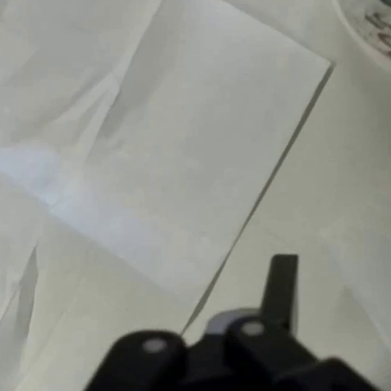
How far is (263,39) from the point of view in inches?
9.77

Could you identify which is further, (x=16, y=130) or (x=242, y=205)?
(x=16, y=130)

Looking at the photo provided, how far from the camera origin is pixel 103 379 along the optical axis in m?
0.106

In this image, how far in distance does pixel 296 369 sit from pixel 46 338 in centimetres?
22.4

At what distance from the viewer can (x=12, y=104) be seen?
30.5 centimetres

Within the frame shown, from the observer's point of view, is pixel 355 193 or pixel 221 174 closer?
pixel 355 193

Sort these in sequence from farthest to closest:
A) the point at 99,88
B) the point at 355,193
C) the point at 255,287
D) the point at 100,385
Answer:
1. the point at 99,88
2. the point at 255,287
3. the point at 355,193
4. the point at 100,385

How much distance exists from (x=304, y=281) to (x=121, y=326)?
9.1 cm

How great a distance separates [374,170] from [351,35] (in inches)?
2.20

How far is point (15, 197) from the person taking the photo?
305 mm

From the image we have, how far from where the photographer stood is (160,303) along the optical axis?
0.273 m

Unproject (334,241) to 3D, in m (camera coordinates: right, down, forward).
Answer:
(0.058, 0.019, 0.237)

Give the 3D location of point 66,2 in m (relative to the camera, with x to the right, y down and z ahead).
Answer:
(-0.057, -0.089, 0.290)

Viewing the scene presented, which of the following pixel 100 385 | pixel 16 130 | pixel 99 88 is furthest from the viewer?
pixel 16 130

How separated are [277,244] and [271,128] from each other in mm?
50

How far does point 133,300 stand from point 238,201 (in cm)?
6.9

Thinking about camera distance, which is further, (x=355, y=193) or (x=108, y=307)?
(x=108, y=307)

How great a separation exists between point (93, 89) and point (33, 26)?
4.4 cm

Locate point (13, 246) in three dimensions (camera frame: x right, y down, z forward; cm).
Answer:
(-8.6, 2.5, 30.6)

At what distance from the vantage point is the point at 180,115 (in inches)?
10.46

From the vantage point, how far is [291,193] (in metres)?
0.245

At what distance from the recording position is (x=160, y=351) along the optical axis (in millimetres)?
112
